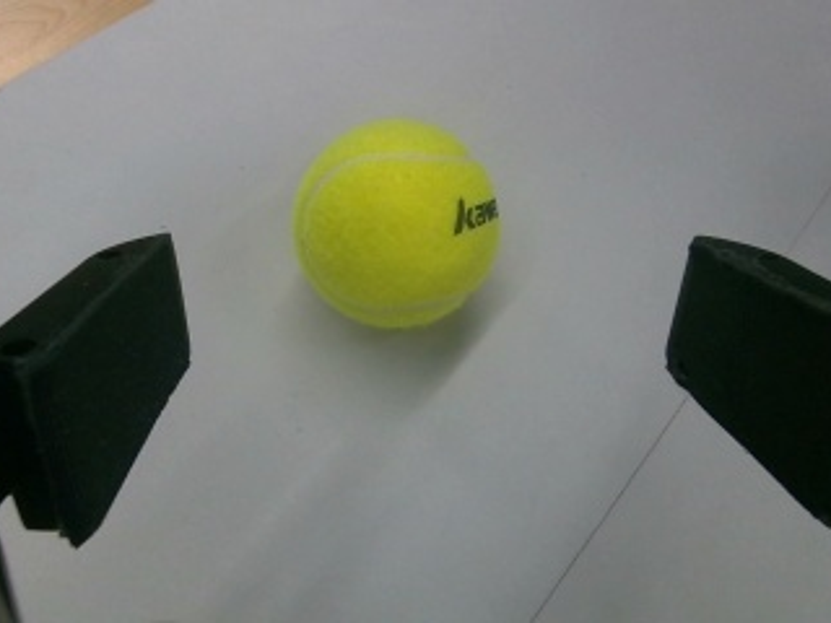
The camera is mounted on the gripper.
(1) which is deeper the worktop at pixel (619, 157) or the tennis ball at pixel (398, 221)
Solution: The worktop
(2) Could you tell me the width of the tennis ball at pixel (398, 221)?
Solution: Around 0.061 meters
